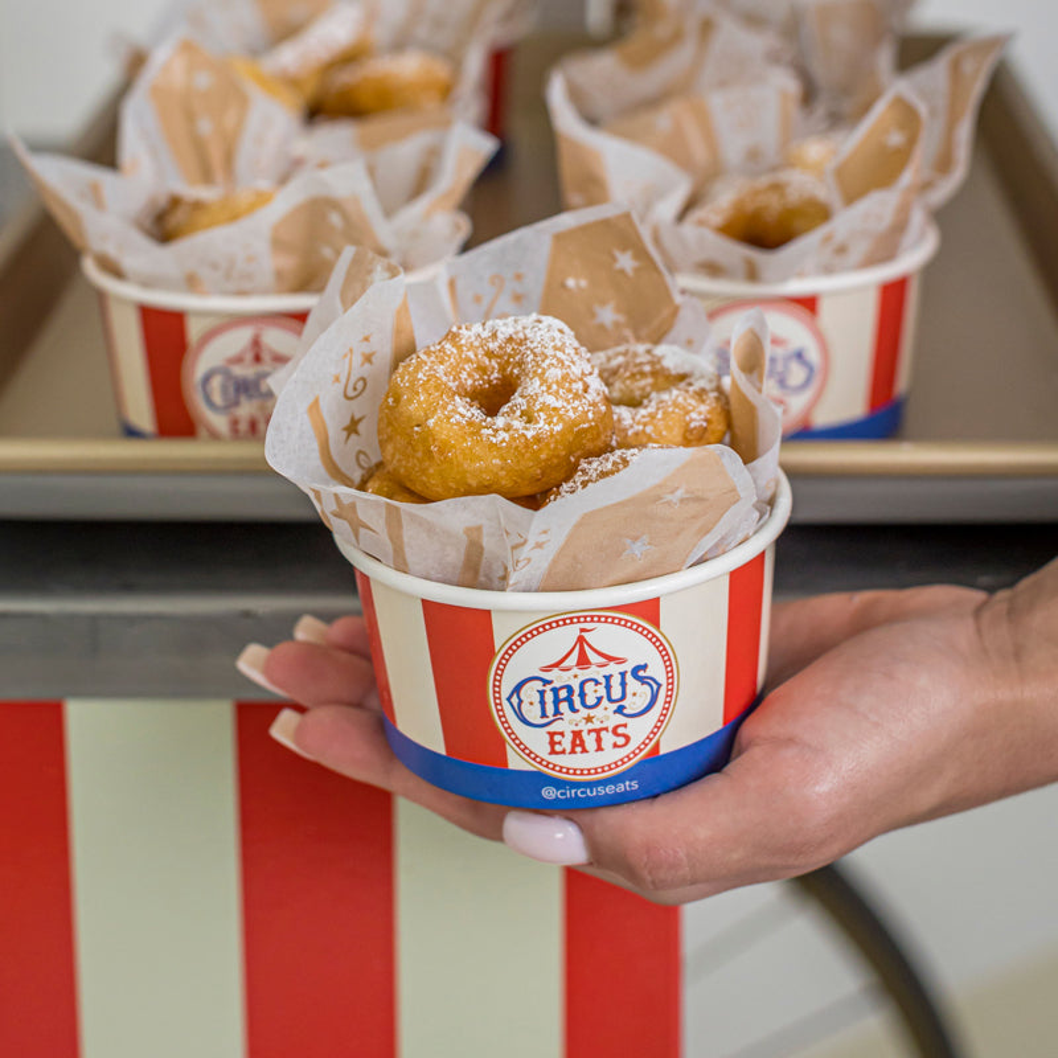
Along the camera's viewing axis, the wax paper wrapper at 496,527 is 43 centimeters out.
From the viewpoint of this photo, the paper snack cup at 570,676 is 43 centimeters away.
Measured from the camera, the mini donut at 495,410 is 46 centimeters away.
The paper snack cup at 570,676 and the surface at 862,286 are 21 centimeters apart.
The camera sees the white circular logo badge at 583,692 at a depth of 44 centimeters.
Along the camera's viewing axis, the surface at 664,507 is 42 centimeters out.
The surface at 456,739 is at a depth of 45 centimeters.
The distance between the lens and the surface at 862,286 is 60 centimeters.
